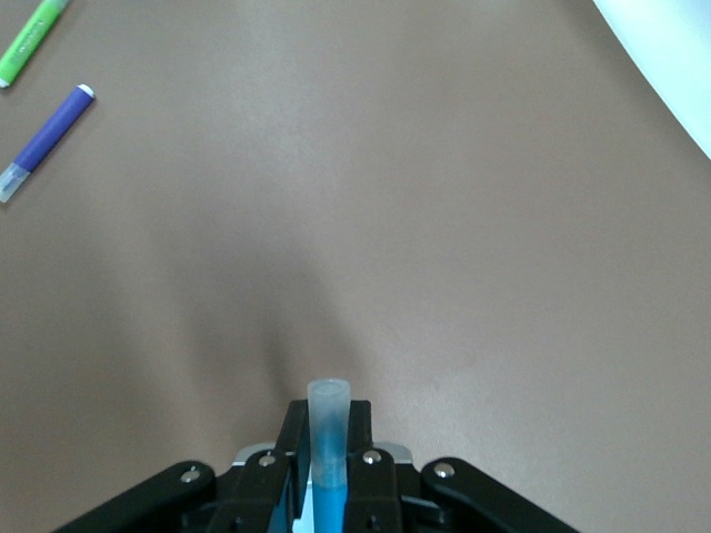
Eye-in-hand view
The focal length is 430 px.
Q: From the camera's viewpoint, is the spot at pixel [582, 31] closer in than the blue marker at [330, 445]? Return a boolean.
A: false
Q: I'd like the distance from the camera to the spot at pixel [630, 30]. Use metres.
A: around 0.413 m
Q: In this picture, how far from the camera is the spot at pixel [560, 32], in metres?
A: around 0.419 m
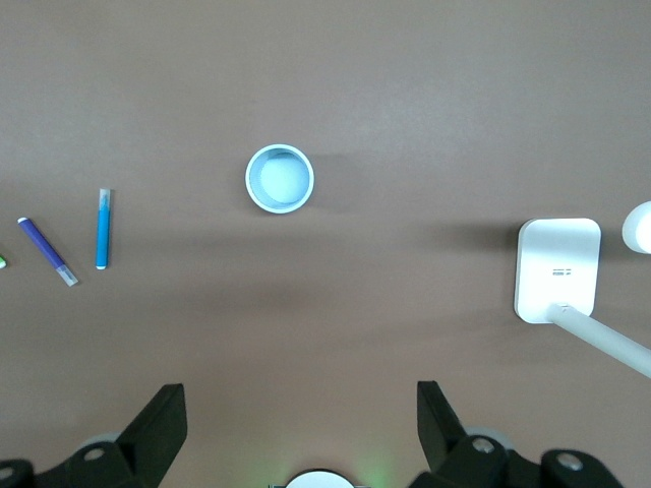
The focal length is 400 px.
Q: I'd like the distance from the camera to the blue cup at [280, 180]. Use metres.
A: around 0.603 m
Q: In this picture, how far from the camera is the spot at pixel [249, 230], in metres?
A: around 0.629 m
